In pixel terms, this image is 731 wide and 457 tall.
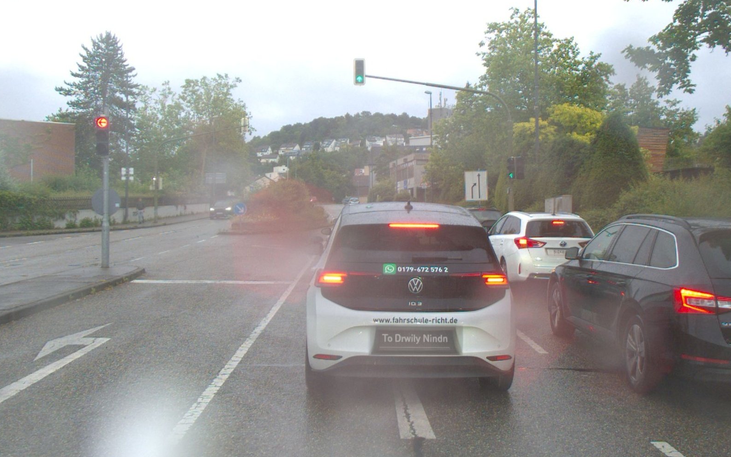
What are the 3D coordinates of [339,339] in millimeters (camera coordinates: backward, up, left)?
(-5794, -822, 197)

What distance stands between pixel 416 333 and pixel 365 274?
587mm

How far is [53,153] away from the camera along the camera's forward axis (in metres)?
78.0

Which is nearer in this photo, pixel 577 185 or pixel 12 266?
pixel 12 266

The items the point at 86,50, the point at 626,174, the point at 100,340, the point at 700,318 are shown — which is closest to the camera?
the point at 700,318

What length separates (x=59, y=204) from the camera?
44.1 meters

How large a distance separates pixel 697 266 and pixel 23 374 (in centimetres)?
584

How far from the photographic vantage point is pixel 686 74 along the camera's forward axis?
50.3 ft

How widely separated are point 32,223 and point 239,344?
37.9 metres

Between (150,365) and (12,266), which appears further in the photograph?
(12,266)

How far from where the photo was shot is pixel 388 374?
5727mm

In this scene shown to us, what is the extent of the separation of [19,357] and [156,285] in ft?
22.1

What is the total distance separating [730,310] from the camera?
5.49 metres

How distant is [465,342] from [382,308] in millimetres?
692

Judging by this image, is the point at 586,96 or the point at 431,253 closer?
the point at 431,253

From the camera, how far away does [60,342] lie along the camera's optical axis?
8527mm

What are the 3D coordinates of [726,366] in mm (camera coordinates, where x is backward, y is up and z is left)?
(-5460, -967, -2658)

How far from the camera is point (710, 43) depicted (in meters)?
15.0

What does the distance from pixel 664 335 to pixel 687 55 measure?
11.0 m

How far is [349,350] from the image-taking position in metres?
5.78

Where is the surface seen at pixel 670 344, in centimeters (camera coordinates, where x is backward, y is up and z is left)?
(-589, -87, -242)

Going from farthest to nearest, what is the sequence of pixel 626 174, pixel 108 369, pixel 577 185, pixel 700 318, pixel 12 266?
pixel 577 185 > pixel 626 174 > pixel 12 266 > pixel 108 369 > pixel 700 318

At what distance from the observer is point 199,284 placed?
14.7m
